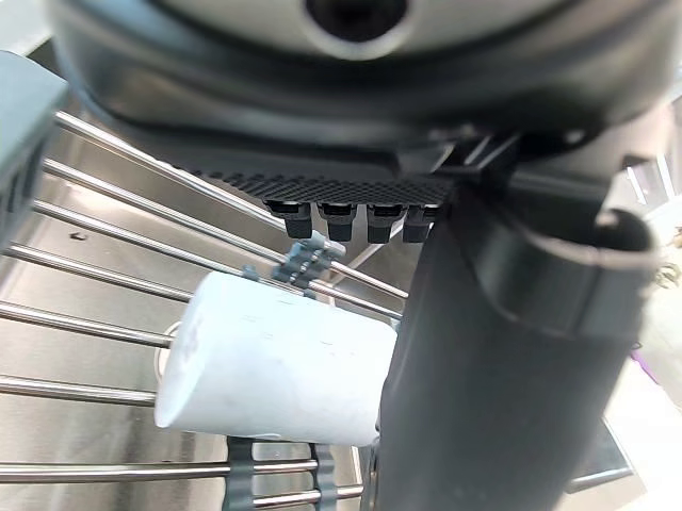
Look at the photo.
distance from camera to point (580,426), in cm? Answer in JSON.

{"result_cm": 4.9}

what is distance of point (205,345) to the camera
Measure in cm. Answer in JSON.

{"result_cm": 14.0}

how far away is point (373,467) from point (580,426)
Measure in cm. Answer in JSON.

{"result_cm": 5.9}

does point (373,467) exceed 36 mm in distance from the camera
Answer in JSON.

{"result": true}

